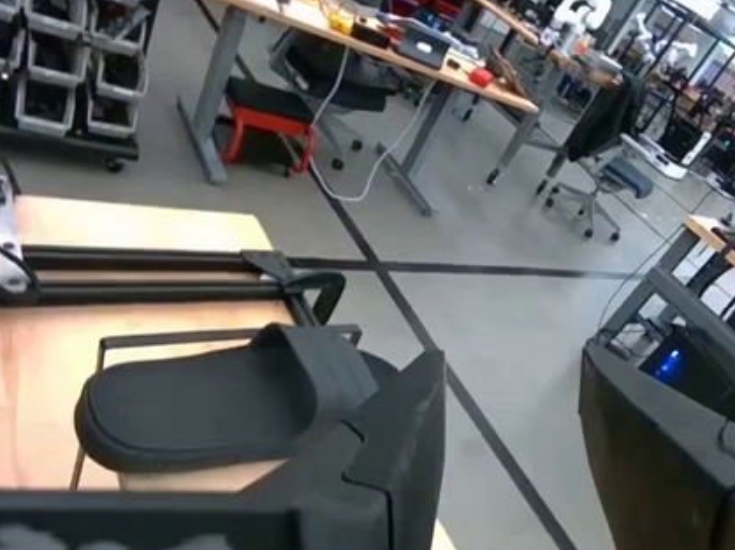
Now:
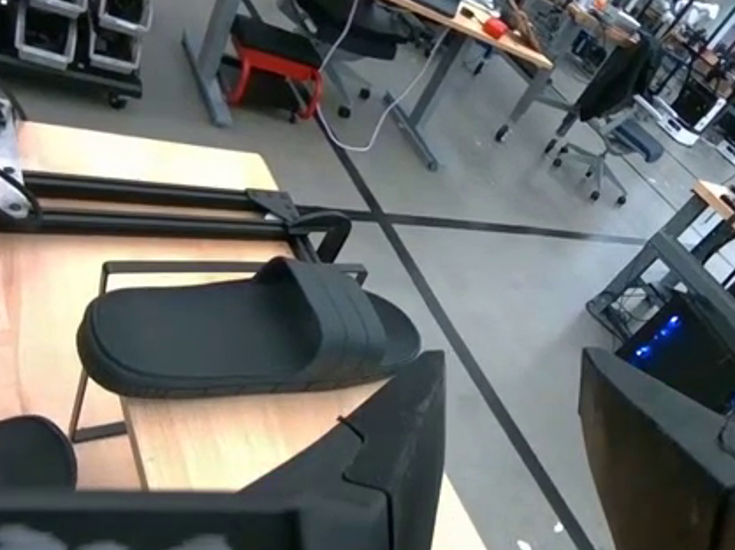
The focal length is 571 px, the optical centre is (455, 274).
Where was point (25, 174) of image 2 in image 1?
[24, 249]
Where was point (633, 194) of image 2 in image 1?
[626, 229]
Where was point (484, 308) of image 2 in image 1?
[484, 351]
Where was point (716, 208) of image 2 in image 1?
[708, 241]
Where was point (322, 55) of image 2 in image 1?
[314, 110]
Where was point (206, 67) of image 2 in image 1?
[201, 127]
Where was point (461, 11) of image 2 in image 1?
[447, 63]
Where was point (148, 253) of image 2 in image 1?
[145, 320]
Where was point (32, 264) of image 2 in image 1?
[29, 338]
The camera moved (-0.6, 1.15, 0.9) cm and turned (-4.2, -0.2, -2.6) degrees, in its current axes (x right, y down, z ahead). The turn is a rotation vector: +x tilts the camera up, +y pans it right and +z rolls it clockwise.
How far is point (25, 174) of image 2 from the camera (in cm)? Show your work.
In image 1: (24, 249)
Lens distortion: small
Corrected for the turn = (24, 249) rotated by (4.2, 0.2, 2.6) degrees = (27, 187)
Parallax in y = 187 - 174 = 13 px
Pixels from centre = 187 - 274 = -87 px
Depth = (focal length · move down - pixels from centre · move ahead) / parallax = (571 · 1.15 - (-87) · 0.9) / 13 = (656.65 - (-78.3)) / 13 = 734.95 / 13 = 56.5 cm
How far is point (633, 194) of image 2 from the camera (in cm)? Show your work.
In image 1: (626, 229)
Lens distortion: small
Corrected for the turn = (626, 229) rotated by (4.2, 0.2, 2.6) degrees = (632, 194)
Parallax in x = 632 - 633 = -1 px, too small to triangulate
Depth by eye ≈ 474.3 cm
